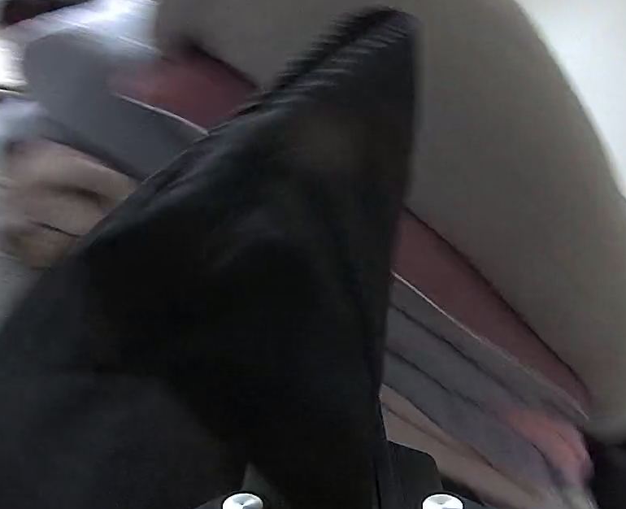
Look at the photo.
what depth is point column 150, row 118 at
Use inches. Tell me briefly.
=> Roughly 18.8 in from the viewpoint.
Assess if point column 608, row 36 is at a larger distance from the camera than point column 181, row 2.
=> yes
What is the depth separation between point column 215, row 12 and point column 54, row 23, the farther of the two, in inches? Tell me briefly.
=> Approximately 4.7 in.
